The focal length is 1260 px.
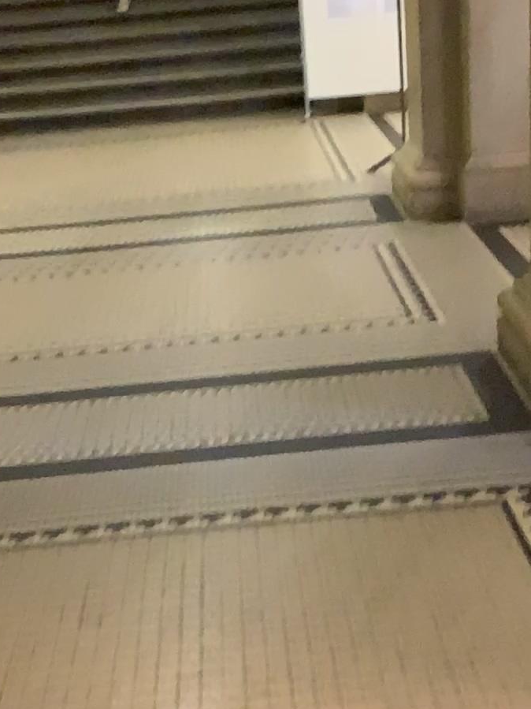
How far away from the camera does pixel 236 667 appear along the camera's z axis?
250 cm

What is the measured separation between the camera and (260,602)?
8.98ft

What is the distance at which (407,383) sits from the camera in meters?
3.94

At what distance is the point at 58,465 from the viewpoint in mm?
3500

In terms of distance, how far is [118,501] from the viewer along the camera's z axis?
3.25m

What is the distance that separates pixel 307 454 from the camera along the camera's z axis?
3.44 meters

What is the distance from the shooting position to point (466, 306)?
4.65m

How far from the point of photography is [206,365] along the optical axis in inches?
165
